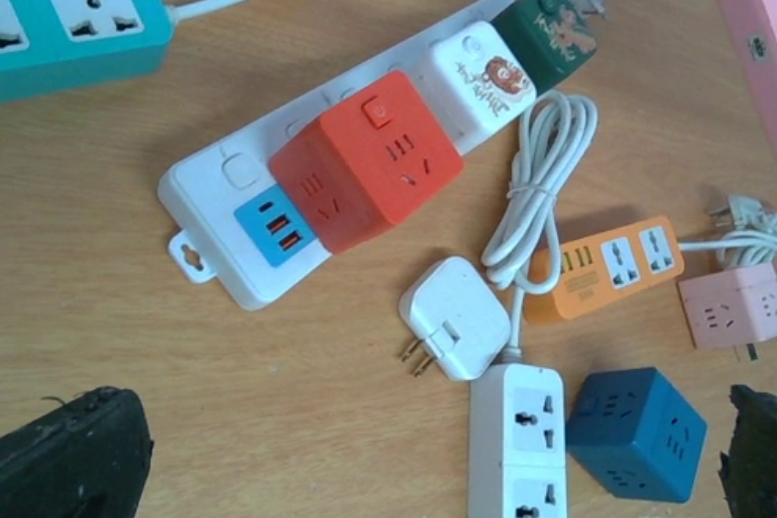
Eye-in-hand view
Prompt: If someone looked at this image through the back of the sheet, on which side of the white corded plug at x=459, y=322 would they see the teal USB socket at x=19, y=27, left or right?
Response: right

Prompt: Would choosing the teal USB socket at x=19, y=27 be an error if the request was for whichever of the teal USB socket at x=19, y=27 and the white corded plug at x=459, y=322 is further right in the image?
Response: yes

Prompt: Zoomed in at the top of this image and scrolling down, which of the white corded plug at x=459, y=322 or the dark green cube plug at x=543, y=27 comes into view first?
Response: the dark green cube plug

Prompt: From the viewpoint of someone looking back toward the camera, is the dark green cube plug at x=543, y=27 on their left or right?
Response: left

Prompt: For 'the gripper does not have the dark green cube plug at x=543, y=27 on its ___ side' to be accurate in the camera view, which word goes in the blank, right or left?
Response: left

